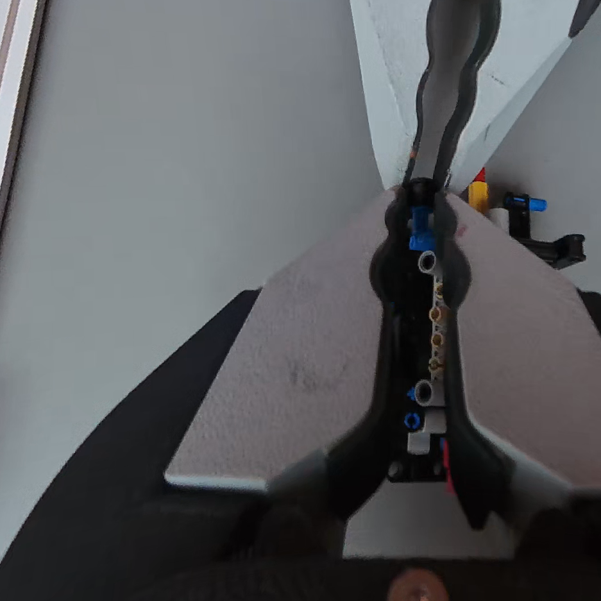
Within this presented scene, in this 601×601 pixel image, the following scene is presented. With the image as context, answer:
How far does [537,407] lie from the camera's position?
0.228ft

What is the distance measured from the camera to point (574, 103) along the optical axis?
0.687 feet

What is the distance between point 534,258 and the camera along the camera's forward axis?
0.095 m

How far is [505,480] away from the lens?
6.7 centimetres

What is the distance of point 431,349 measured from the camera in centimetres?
16.6

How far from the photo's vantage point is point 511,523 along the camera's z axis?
73mm

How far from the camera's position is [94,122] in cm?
19.0
